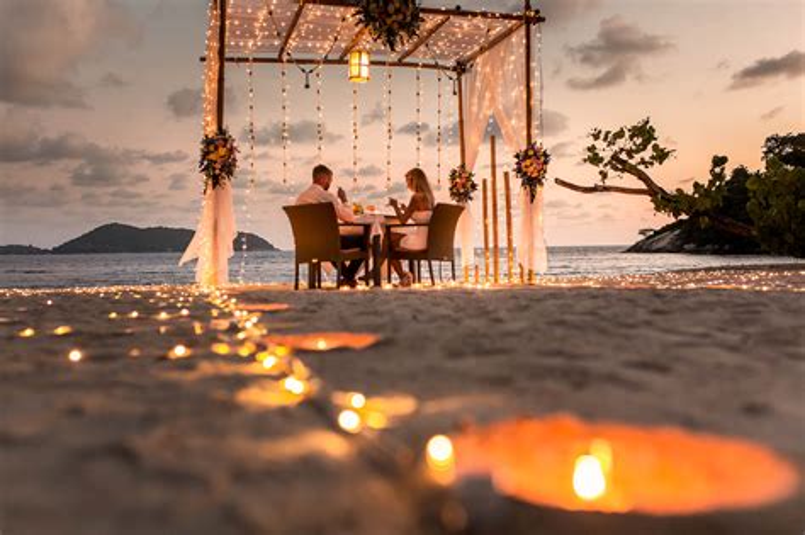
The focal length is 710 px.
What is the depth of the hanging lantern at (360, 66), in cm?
760.2
